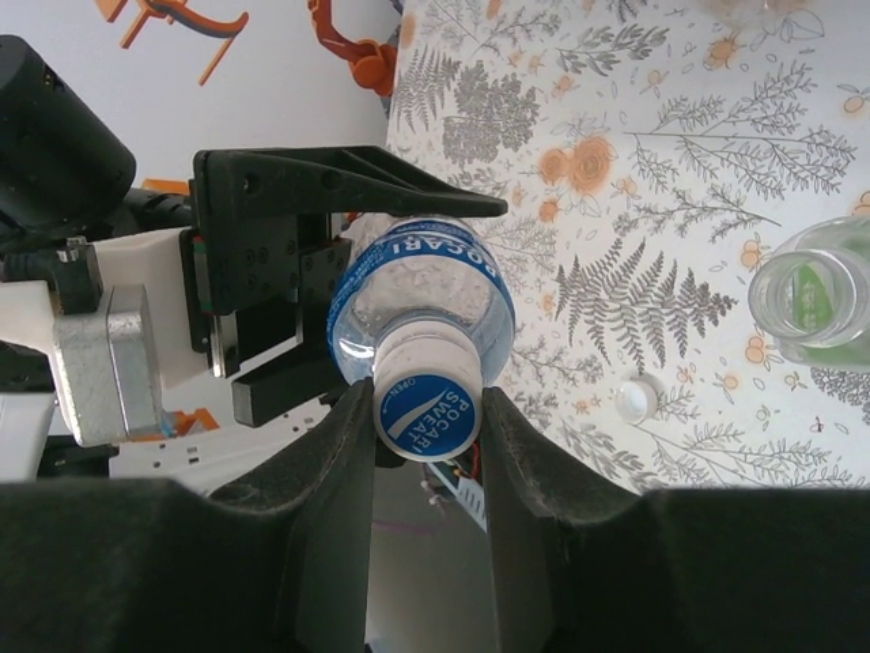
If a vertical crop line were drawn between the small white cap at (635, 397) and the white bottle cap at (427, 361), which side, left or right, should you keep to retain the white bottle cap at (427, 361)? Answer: left
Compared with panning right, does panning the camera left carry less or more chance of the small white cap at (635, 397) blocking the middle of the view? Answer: less
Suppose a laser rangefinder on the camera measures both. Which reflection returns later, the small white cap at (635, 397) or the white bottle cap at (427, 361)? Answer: the small white cap
